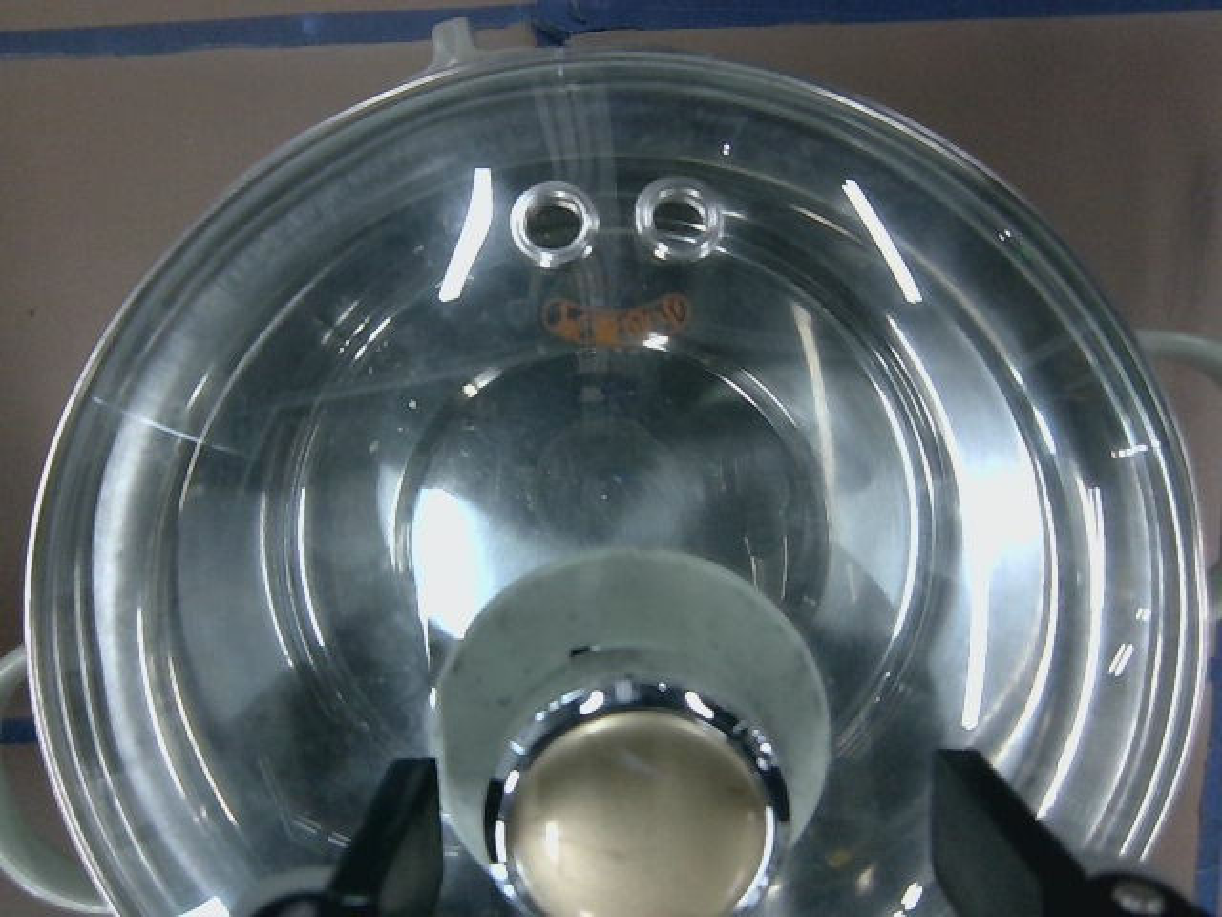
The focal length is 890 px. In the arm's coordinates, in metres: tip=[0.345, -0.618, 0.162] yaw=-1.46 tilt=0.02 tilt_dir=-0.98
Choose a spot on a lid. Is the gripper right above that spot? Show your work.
Lid: at (281, 495)
Spot straight below the gripper: (680, 778)
Offset right in the image: about -0.097 m
Offset up in the image: about 0.043 m
Image right, in the arm's axes = (cos(yaw), sin(yaw)) = (cos(-1.46), sin(-1.46)) = (0.111, -0.994)
Image up, in the arm's axes = (-sin(yaw), cos(yaw)) = (0.994, 0.111)
Move = offset right * image right + offset up * image up = -0.097 * (0.111, -0.994) + 0.043 * (0.994, 0.111) = (0.032, 0.101) m
Goal = tip + move = (0.345, -0.618) + (0.032, 0.101) = (0.377, -0.517) m
Length of the move = sqrt(0.032^2 + 0.101^2) = 0.106 m
Lined up (within 0.02 m)? 0.106 >= 0.02, so no
